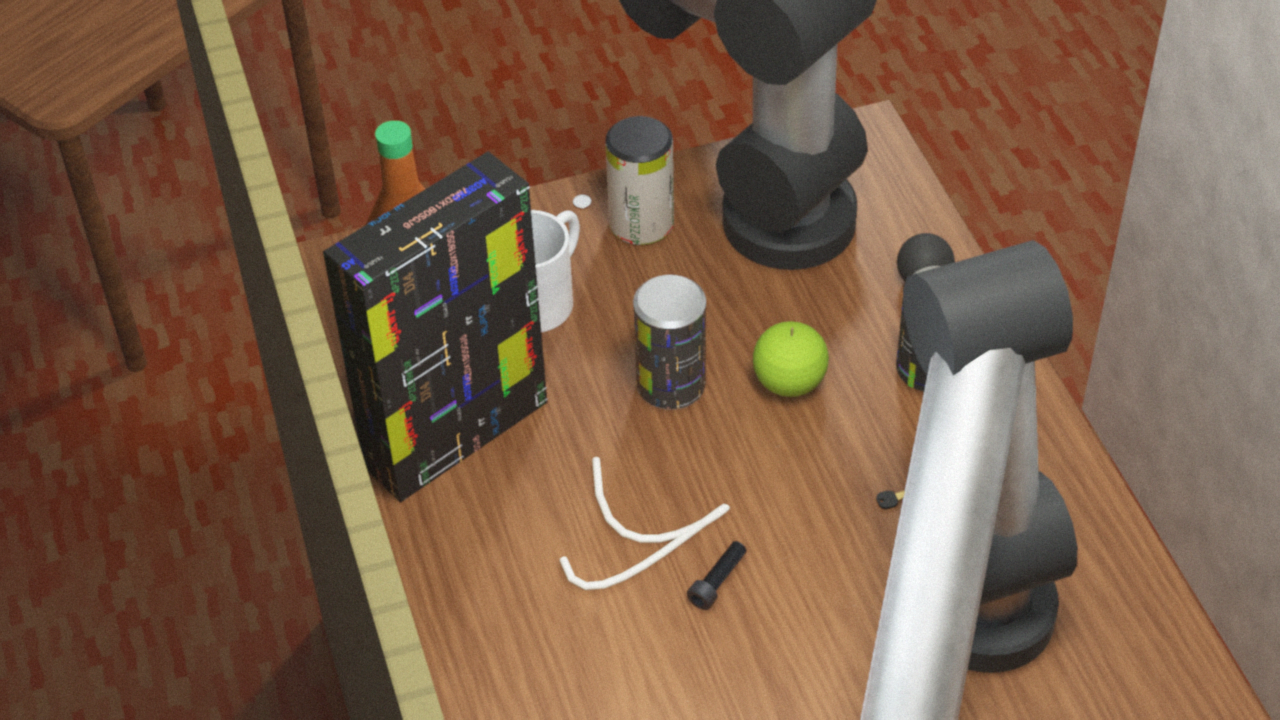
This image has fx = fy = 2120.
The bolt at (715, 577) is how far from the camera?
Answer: 6.1 ft.
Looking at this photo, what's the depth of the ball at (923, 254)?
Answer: 6.7 ft.
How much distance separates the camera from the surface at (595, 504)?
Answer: 6.3 ft.
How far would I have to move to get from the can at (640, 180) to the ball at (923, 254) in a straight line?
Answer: 0.9 ft.
